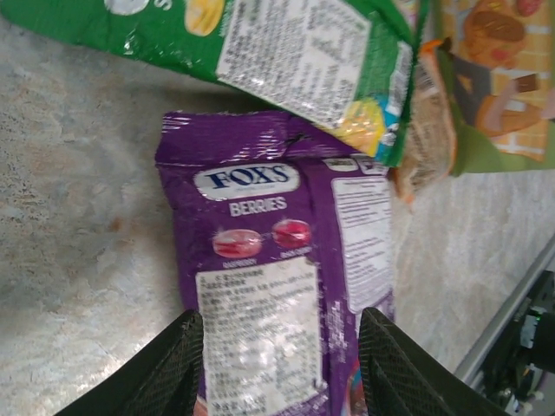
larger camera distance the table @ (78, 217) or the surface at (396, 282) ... surface at (396, 282)
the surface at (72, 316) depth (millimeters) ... 114
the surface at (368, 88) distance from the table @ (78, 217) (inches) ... 5.0
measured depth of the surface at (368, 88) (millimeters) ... 150
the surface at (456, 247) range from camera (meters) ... 0.281
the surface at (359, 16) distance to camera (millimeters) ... 142
